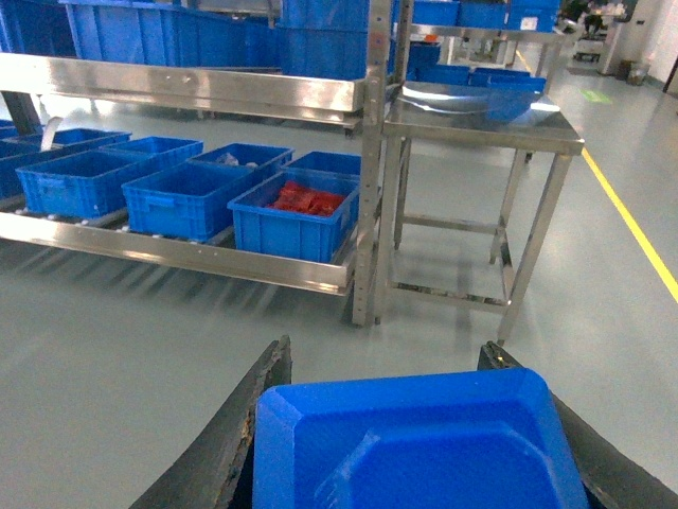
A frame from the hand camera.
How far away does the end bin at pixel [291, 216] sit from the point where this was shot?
129.9 cm

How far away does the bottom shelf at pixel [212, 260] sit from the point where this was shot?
142.0 cm

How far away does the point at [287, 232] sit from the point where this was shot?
134.2 cm

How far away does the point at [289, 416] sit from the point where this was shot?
6.2 cm

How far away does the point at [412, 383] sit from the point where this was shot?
6.7 cm

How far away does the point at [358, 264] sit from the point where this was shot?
146.7 cm

